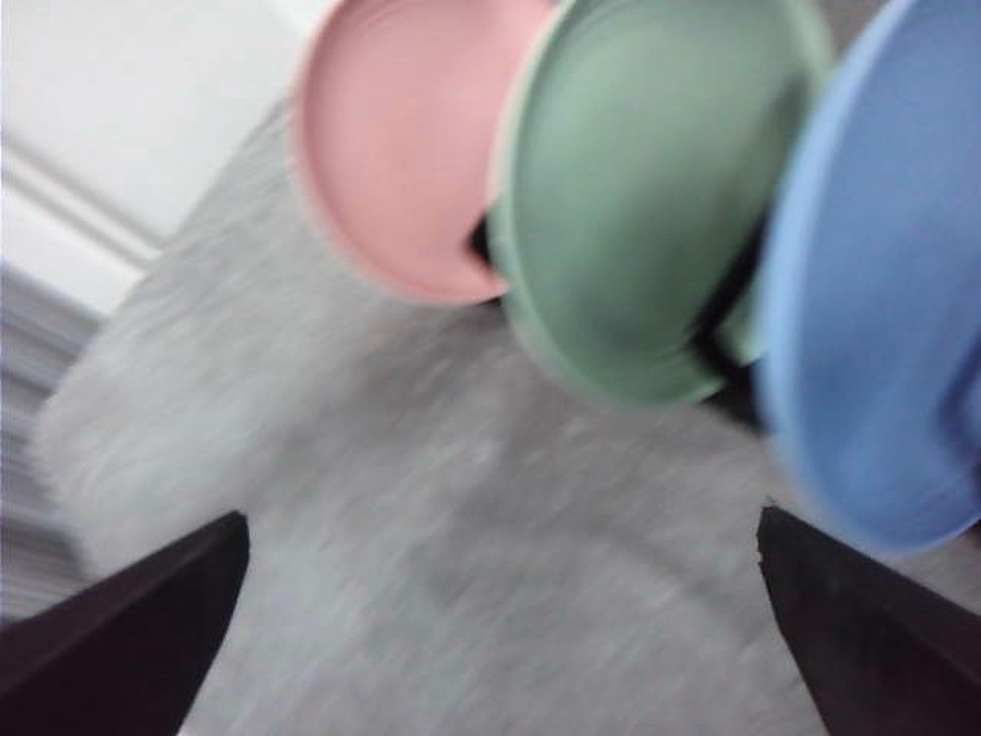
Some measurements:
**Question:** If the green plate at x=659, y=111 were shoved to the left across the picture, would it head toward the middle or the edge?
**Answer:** The middle.

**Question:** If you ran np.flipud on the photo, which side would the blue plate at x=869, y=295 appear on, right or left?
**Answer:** Right.

